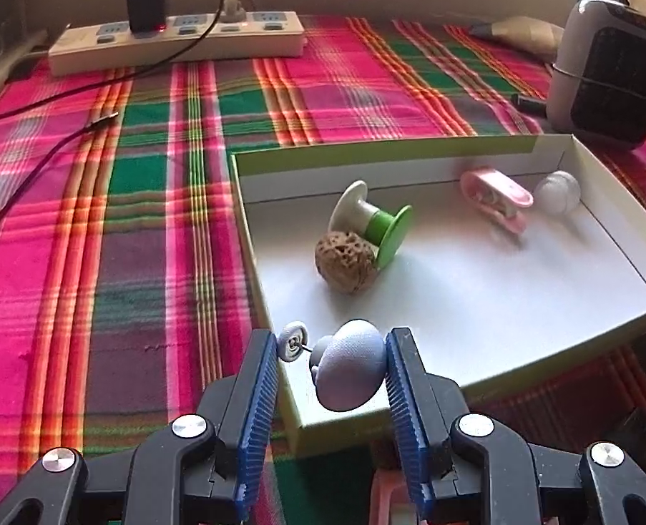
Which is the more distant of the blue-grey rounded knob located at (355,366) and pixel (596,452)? the blue-grey rounded knob located at (355,366)
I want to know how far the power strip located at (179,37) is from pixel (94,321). 29 centimeters
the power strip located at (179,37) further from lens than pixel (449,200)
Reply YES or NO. YES
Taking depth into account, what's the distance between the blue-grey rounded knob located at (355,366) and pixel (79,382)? 13 centimeters
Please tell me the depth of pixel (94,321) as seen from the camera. 19 centimeters
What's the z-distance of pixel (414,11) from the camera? 53 centimeters
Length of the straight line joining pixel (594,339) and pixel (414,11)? 52 centimeters
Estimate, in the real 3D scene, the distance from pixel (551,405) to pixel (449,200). 14 centimeters
